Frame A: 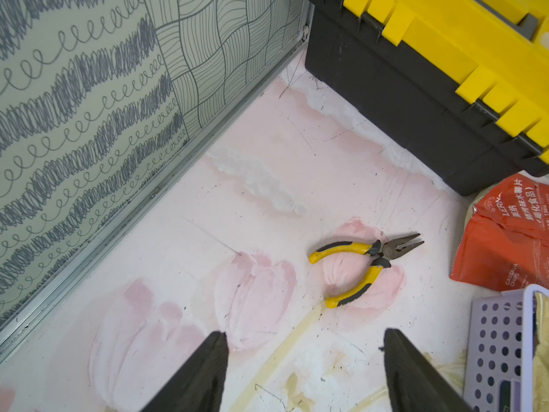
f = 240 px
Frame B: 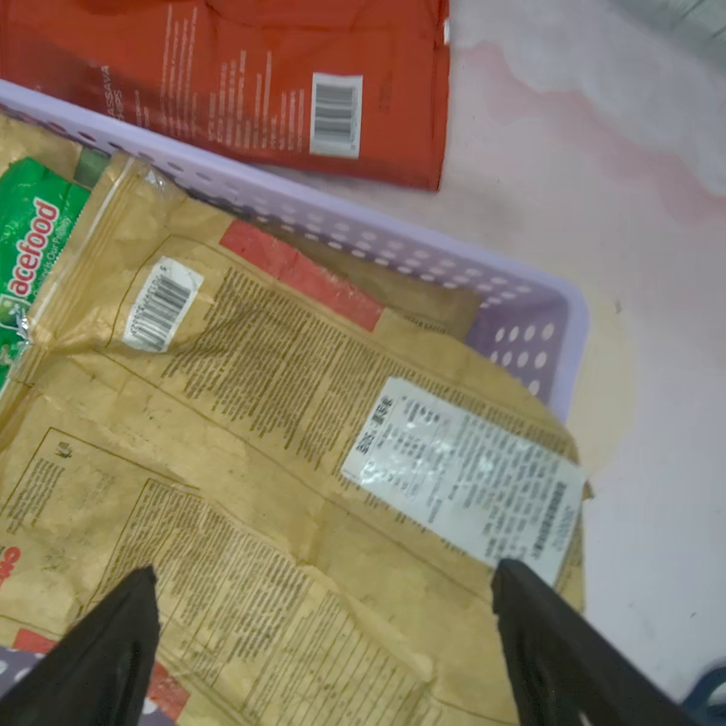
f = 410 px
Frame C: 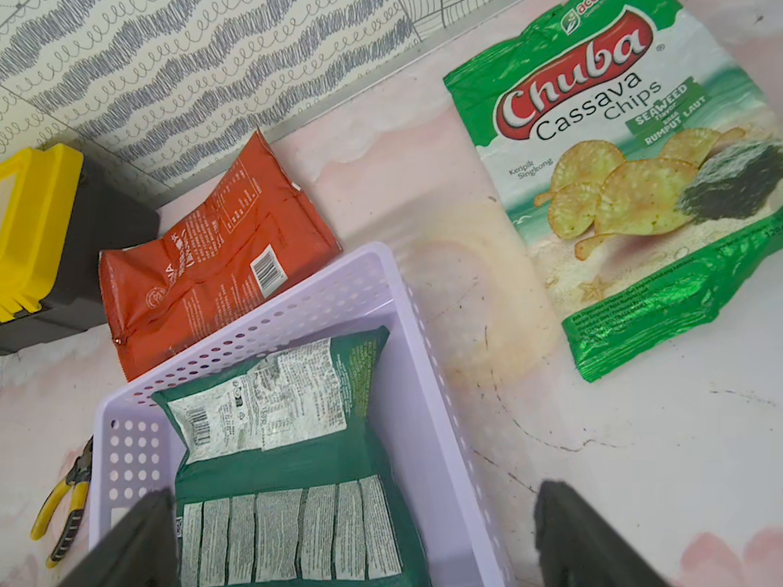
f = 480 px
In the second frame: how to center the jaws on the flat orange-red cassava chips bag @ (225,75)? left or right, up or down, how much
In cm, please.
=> The alignment correction needed for the flat orange-red cassava chips bag @ (225,75) in the gripper's frame is 6.5 cm to the left and 12.1 cm up.
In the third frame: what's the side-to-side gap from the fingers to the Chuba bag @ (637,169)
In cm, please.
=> To line the gripper up with the Chuba bag @ (637,169), it needs to move 21.0 cm to the right.
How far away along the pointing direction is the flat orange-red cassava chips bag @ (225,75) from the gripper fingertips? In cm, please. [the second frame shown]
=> Depth-wise, along the approach, the flat orange-red cassava chips bag @ (225,75) lies in front of the fingers by 24.2 cm.
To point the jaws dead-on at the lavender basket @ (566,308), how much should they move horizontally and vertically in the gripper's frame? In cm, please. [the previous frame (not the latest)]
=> For a straight-on approach to the lavender basket @ (566,308), shift the end effector 12.3 cm to the right and 1.5 cm up.
